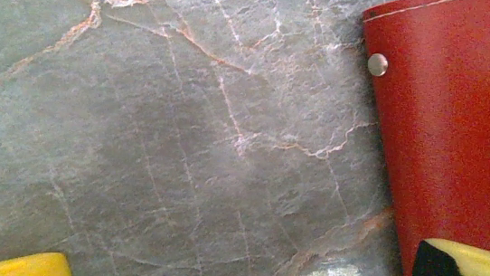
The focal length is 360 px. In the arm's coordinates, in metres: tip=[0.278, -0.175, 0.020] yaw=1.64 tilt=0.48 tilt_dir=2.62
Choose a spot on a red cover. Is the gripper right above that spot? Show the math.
Red cover: at (452, 89)
Going straight down, the gripper lands at: (229, 243)
Error right in the picture ≈ 0.056 m
Error up in the picture ≈ 0.043 m
Picture right, in the arm's axes = (cos(yaw), sin(yaw)) = (cos(1.64), sin(1.64)) = (-0.069, 0.998)
Picture up, in the arm's axes = (-sin(yaw), cos(yaw)) = (-0.998, -0.069)
Move = error right × picture right + error up × picture up = 0.056 × (-0.069, 0.998) + 0.043 × (-0.998, -0.069) = (-0.047, 0.053) m
New position = tip + move = (0.278, -0.175) + (-0.047, 0.053) = (0.231, -0.122) m
Length of the move = √((-0.047)² + 0.053²) = 0.071 m
Lined up (within 0.02 m)? 0.071 ≥ 0.02, so no
